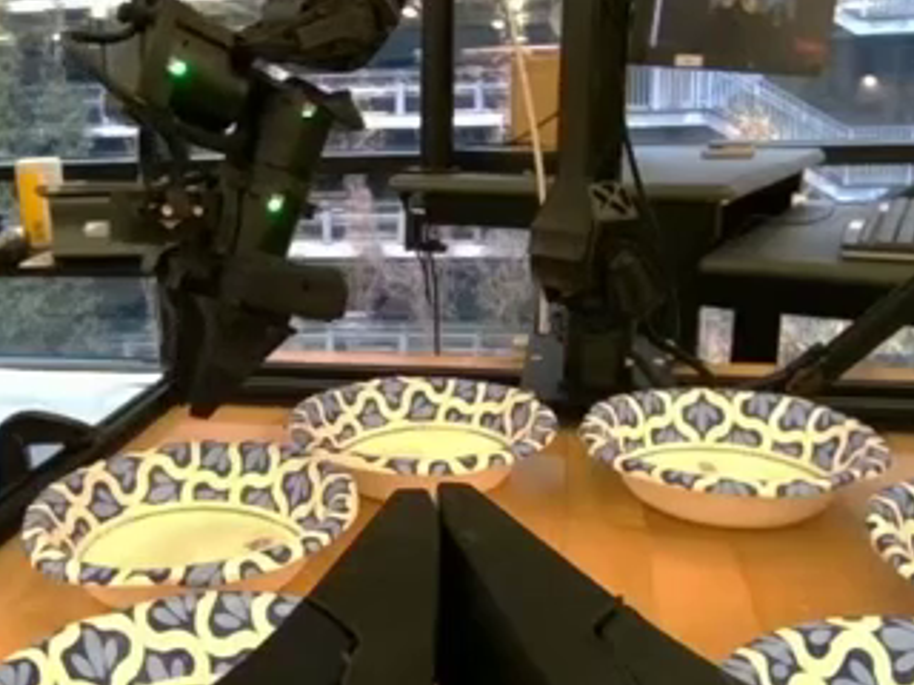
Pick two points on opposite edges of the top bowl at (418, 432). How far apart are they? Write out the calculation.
True size ≈ 18.8 cm
Opposite edges: (296, 445), (555, 424)
Size in the image = √((555 - 296)² + (445 - 424)²) = 260 px
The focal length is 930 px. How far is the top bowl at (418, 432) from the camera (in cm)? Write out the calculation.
Distance from the camera = focal length · true size / size in the image = 930 · 18.8 / 260 = 67.2 cm
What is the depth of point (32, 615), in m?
0.476
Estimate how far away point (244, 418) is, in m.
0.777
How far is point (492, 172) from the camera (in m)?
1.343
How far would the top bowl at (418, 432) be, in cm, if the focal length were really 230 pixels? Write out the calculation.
Distance from the camera = focal length · true size / size in the image = 230 · 18.8 / 260 = 16.6 cm
